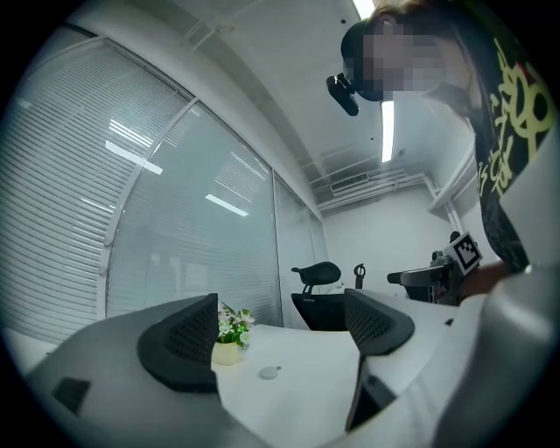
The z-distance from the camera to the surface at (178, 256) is 48 cm.
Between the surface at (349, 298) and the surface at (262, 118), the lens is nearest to the surface at (349, 298).
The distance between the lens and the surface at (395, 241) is 238 cm.
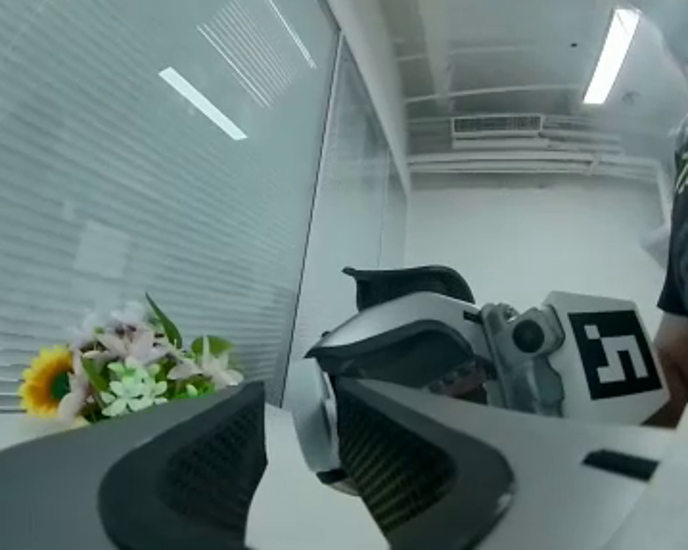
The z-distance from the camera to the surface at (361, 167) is 155 cm.
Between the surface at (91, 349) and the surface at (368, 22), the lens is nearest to the surface at (91, 349).
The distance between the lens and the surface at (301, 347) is 100 cm.
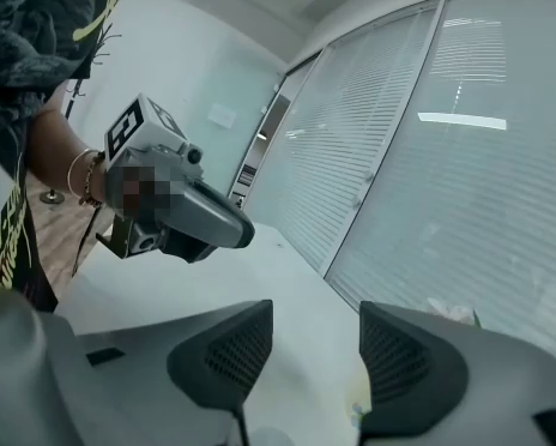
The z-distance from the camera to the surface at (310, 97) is 112 cm.
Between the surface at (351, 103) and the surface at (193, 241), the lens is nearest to the surface at (193, 241).
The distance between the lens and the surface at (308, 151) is 91 cm.
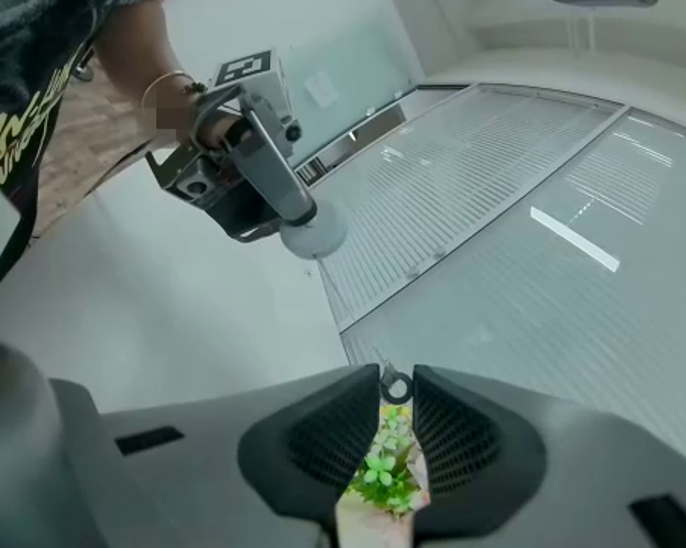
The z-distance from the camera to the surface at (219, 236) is 45 cm.
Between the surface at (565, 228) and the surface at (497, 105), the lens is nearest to the surface at (565, 228).
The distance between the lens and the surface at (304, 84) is 174 cm.
